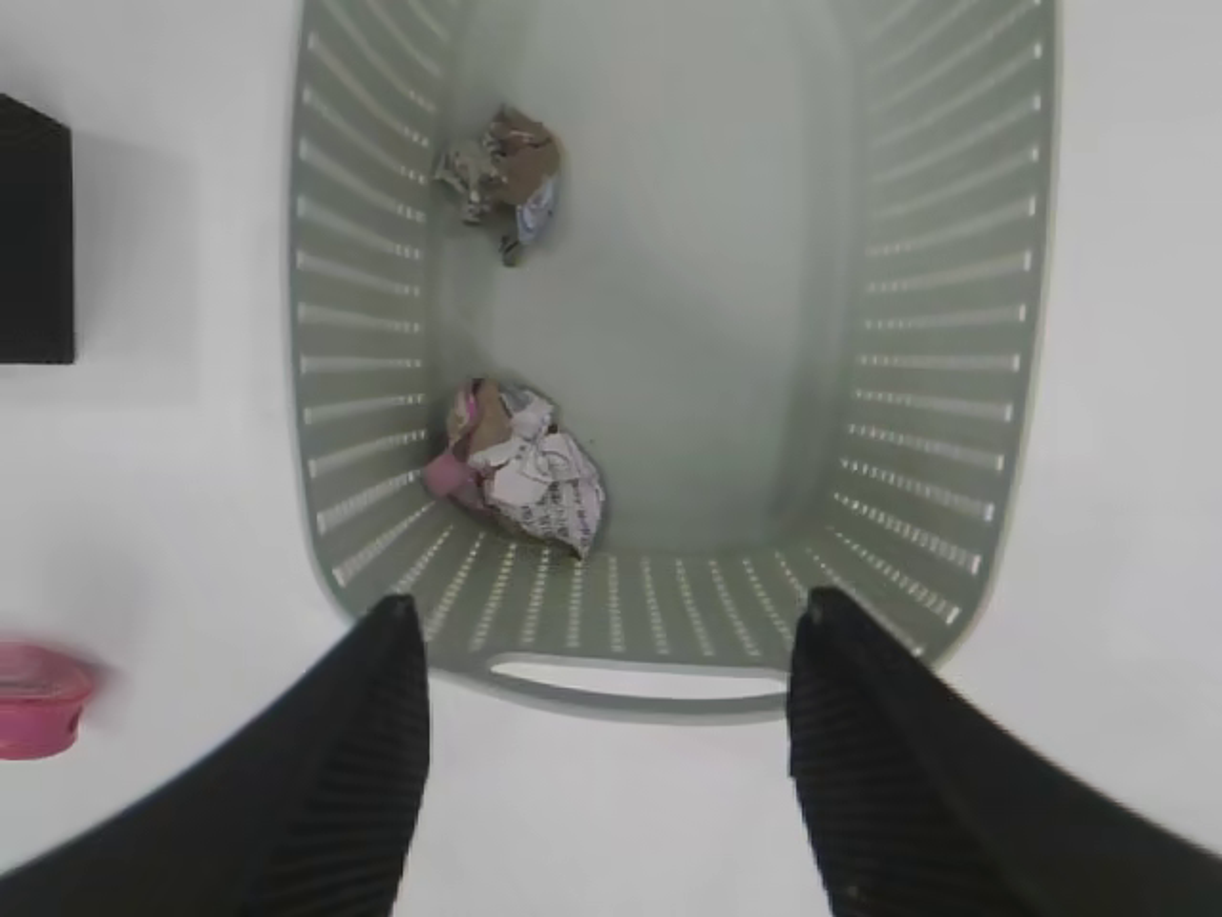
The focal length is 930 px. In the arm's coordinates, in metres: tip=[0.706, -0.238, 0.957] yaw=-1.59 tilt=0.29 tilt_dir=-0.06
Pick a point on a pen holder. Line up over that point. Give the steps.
Pen holder: pixel (35, 230)
Spot straight below the gripper: (588, 433)
Offset right in the image ≈ -0.151 m
Offset up in the image ≈ 0.059 m
Image right, in the arm's axes = (cos(yaw), sin(yaw)) = (cos(-1.59), sin(-1.59)) = (-0.019, -1.000)
Image up, in the arm's axes = (-sin(yaw), cos(yaw)) = (1.000, -0.019)
Move = offset right * image right + offset up * image up = -0.151 * (-0.019, -1.000) + 0.059 * (1.000, -0.019) = (0.062, 0.150) m
Target = tip + move = (0.706, -0.238) + (0.062, 0.150) = (0.768, -0.088) m
Length of the move = sqrt(0.062^2 + 0.150^2) = 0.162 m
Lined up to begin with (within 0.02 m)? 0.162 >= 0.02, so no
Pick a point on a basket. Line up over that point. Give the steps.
Basket: pixel (936, 383)
Spot straight below the gripper: (588, 433)
Offset right in the image ≈ 0.087 m
Offset up in the image ≈ 0.020 m
Image right, in the arm's axes = (cos(yaw), sin(yaw)) = (cos(-1.59), sin(-1.59)) = (-0.019, -1.000)
Image up, in the arm's axes = (-sin(yaw), cos(yaw)) = (1.000, -0.019)
Move = offset right * image right + offset up * image up = 0.087 * (-0.019, -1.000) + 0.020 * (1.000, -0.019) = (0.018, -0.087) m
Target = tip + move = (0.706, -0.238) + (0.018, -0.087) = (0.724, -0.325) m
Length of the move = sqrt(0.018^2 + (-0.087)^2) = 0.089 m
Lined up to begin with (within 0.02 m)? 0.089 >= 0.02, so no
